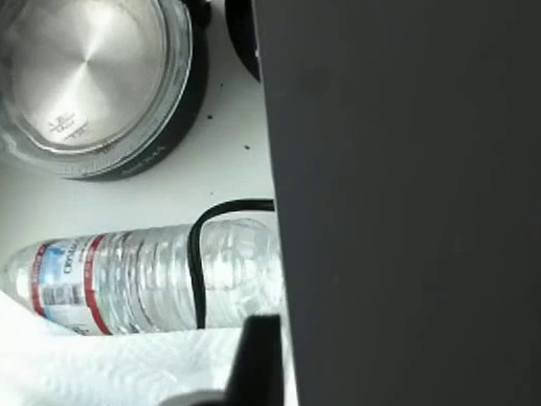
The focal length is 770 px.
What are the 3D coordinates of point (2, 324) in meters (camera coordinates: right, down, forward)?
(-0.166, 0.077, 0.495)

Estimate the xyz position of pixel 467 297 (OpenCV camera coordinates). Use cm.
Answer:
(6.6, 3.2, 25.0)

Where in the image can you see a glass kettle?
(82, 72)

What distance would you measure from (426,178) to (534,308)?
0.187ft

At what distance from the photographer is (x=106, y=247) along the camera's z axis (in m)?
0.478

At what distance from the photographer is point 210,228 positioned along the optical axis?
0.454m

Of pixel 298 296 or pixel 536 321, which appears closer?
pixel 536 321

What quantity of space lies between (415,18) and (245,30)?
0.810ft

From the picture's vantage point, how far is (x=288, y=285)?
274 millimetres

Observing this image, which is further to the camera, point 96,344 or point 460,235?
point 96,344

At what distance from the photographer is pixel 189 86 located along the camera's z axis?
493 mm

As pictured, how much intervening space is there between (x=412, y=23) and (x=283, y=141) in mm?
62

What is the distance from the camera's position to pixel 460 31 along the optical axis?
0.265m

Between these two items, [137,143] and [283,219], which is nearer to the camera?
[283,219]

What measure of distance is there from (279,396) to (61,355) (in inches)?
14.34

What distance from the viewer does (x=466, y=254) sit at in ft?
0.828

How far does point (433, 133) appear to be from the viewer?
10.35 inches

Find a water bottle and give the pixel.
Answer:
(150, 275)

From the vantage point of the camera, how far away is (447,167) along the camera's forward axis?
10.20 inches
